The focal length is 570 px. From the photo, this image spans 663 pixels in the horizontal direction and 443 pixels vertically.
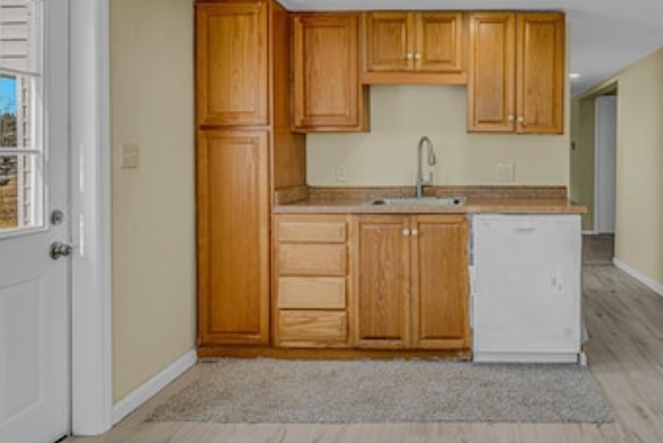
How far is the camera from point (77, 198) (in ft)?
9.49

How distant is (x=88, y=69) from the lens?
281 centimetres

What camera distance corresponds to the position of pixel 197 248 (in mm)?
3830

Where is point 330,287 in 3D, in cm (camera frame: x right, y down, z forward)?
(2, 40, 367)

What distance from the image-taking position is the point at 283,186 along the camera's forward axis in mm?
3825

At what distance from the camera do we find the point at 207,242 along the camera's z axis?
379cm

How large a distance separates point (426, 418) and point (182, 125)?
216 centimetres

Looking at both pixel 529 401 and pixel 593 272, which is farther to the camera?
pixel 593 272

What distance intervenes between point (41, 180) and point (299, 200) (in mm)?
1655

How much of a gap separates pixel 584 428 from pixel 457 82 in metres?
2.18

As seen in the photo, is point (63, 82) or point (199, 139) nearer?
point (63, 82)

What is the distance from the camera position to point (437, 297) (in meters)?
3.52

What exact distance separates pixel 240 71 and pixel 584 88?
5459mm

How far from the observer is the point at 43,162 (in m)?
2.76

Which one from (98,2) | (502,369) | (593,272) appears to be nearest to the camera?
(98,2)

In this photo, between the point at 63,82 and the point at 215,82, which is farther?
the point at 215,82

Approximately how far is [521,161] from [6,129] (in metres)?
2.96

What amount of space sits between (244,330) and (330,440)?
122 cm

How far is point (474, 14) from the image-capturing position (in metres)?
3.56

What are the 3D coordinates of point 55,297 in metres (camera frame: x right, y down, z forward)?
(-1.16, 0.31, 2.86)

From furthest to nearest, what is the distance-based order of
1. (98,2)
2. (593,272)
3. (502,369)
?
(593,272) > (502,369) > (98,2)

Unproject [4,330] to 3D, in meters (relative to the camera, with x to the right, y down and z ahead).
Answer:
(-1.23, 0.40, 2.60)

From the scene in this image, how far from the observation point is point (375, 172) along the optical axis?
415 centimetres
